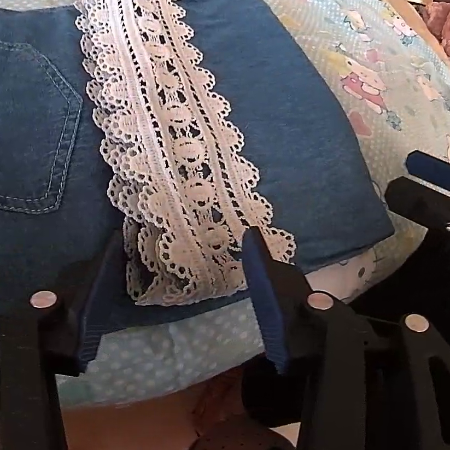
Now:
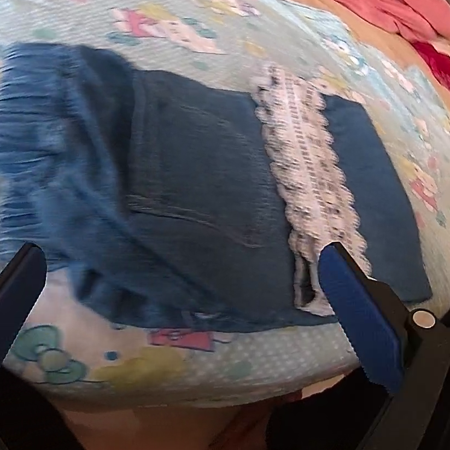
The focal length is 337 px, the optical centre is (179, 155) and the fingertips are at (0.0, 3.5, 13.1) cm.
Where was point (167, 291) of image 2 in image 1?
out of view
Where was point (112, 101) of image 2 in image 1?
out of view
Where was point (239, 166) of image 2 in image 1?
[30, 97]
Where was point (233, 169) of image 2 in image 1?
[19, 104]
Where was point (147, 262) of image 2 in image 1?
out of view
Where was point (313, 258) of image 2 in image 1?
[139, 216]
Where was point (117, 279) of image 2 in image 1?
out of view
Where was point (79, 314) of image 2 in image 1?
out of view
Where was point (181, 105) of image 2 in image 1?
out of view
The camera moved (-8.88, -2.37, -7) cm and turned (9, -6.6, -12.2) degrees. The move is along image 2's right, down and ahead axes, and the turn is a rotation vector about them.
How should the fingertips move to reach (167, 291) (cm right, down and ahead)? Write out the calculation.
In image 1: out of view, so can't triangulate
Estimated depth ≈ 14.4 cm
Right of the camera ≈ -0.6 cm
Down from the camera ≈ 6.2 cm
Offset = (right, down, depth) − fingertips = (-0.6, 6.2, 14.4) − (0.0, 3.5, 13.1) = (-0.6, 2.7, 1.3) cm
If I closed now, would that point be between the fingertips? no
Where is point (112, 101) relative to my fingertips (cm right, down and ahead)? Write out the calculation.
In image 1: out of view, so can't triangulate
Estimated depth ≈ 16.7 cm
Right of the camera = (x − centre x) × depth / focal length = (112 − 179) × 16.7 / 337 = -3.3 cm
Down from the camera = (y − centre y) × depth / focal length = (101 − 155) × 16.7 / 337 = -2.7 cm
Offset = (right, down, depth) − fingertips = (-3.3, -2.7, 16.7) − (0.0, 3.5, 13.1) = (-3.3, -6.2, 3.6) cm
If I closed now, would that point be between the fingertips? no
